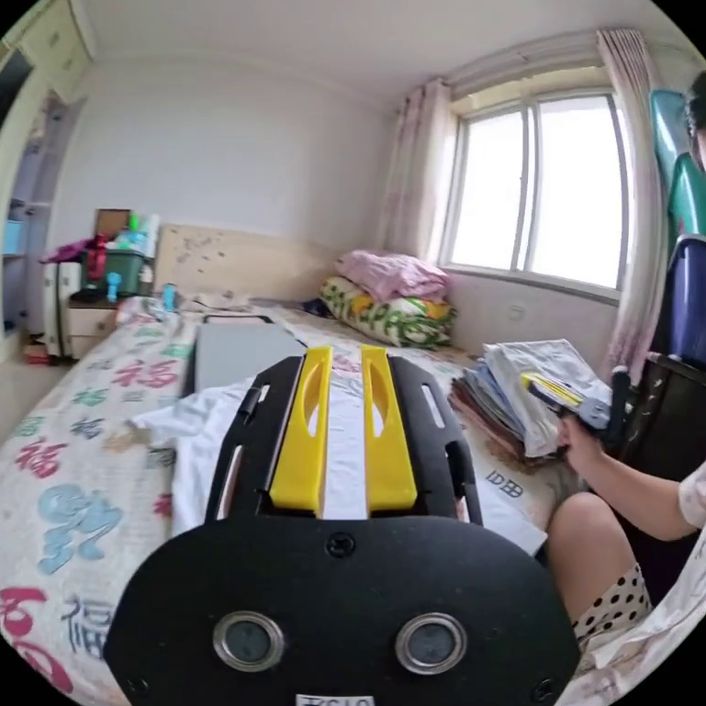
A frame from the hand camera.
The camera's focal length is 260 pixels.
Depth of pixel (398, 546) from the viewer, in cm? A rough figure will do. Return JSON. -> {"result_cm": 5}
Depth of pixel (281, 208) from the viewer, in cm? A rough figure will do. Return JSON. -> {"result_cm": 198}
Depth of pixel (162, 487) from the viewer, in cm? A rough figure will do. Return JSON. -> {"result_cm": 31}
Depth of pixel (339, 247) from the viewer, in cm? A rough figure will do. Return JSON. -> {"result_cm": 233}
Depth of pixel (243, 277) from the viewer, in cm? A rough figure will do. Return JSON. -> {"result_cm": 198}
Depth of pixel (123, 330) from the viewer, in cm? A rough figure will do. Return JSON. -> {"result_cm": 90}
